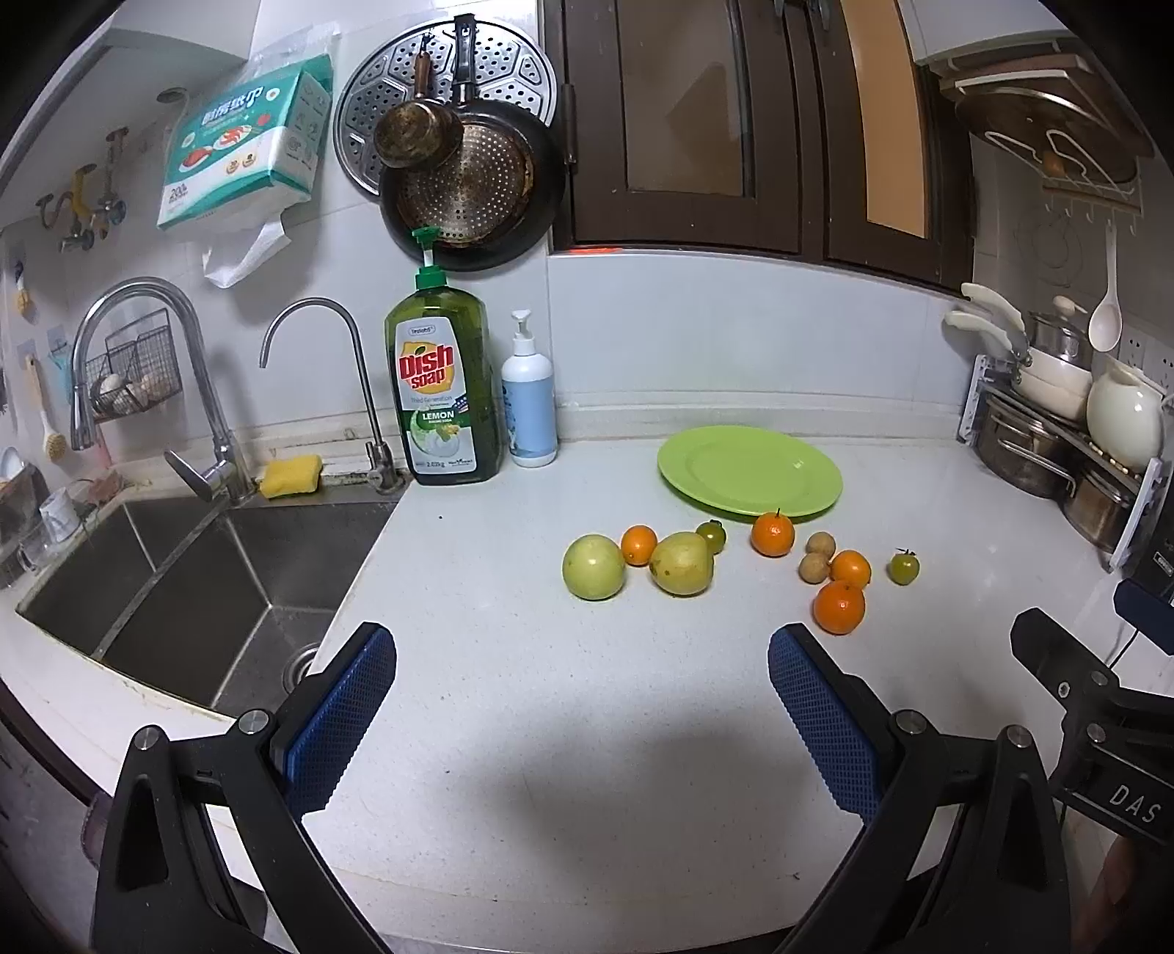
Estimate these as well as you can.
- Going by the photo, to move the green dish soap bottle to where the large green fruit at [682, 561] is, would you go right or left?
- right
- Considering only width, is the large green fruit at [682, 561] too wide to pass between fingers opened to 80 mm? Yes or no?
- no
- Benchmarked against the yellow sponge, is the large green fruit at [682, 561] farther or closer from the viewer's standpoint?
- closer
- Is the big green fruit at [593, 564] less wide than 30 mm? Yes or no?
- no
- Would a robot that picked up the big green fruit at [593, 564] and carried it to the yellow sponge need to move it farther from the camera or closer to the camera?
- farther
